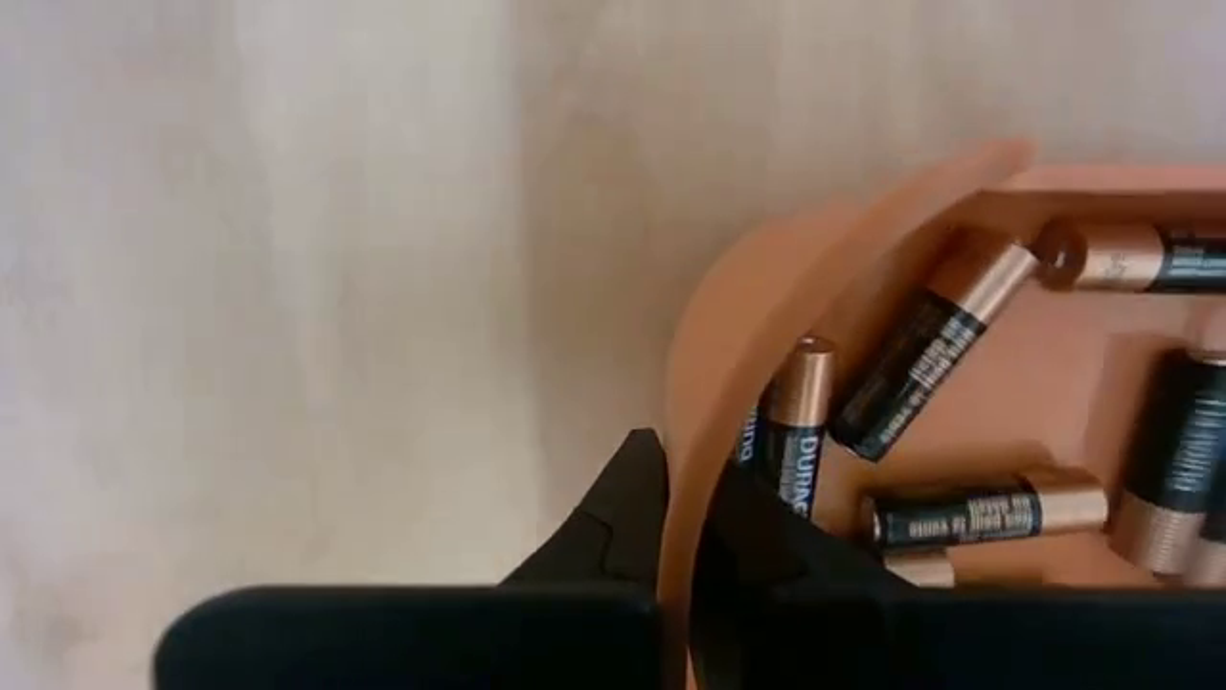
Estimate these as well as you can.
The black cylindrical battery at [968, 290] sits 115 mm from the camera.
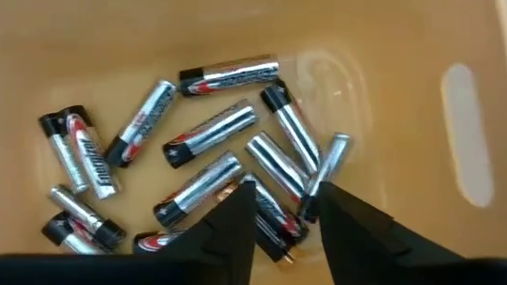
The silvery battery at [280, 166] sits 146 mm from the camera.
